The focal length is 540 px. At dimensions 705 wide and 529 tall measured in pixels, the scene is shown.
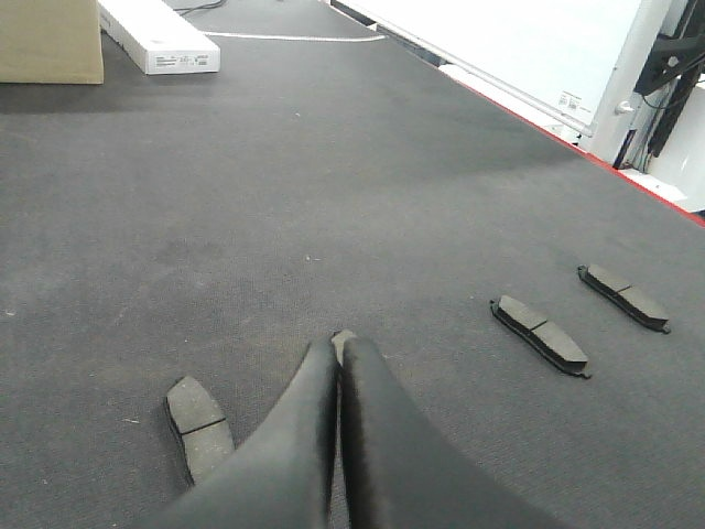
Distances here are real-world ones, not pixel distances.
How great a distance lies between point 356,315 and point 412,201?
262 mm

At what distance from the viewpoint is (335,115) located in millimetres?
968

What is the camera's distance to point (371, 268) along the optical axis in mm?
594

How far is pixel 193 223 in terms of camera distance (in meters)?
0.615

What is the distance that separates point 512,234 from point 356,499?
66.8 centimetres

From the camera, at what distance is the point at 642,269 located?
677 millimetres

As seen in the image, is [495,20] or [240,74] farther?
[495,20]

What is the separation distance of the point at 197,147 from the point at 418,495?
757 millimetres

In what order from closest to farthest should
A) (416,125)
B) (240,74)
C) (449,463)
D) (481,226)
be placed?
(449,463)
(481,226)
(416,125)
(240,74)

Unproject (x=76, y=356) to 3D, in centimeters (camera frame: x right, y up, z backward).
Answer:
(-20.6, -9.2, -43.6)

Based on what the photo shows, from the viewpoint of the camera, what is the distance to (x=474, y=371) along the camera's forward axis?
48.7 centimetres

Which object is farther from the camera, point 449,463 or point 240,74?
point 240,74

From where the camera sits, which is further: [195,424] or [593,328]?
[593,328]

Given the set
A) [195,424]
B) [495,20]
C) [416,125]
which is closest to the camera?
[195,424]

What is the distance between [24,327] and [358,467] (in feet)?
1.499

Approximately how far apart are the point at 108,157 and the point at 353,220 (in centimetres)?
33.1

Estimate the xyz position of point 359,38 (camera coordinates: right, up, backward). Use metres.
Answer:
(0.061, 0.539, -1.451)

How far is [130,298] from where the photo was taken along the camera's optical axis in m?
0.499

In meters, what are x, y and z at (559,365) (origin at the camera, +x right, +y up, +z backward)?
(0.206, -0.116, -0.506)

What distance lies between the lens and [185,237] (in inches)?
23.23

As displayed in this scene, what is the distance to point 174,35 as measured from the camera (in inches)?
41.00

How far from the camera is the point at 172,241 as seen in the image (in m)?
0.581

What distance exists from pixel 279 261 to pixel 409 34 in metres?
1.091
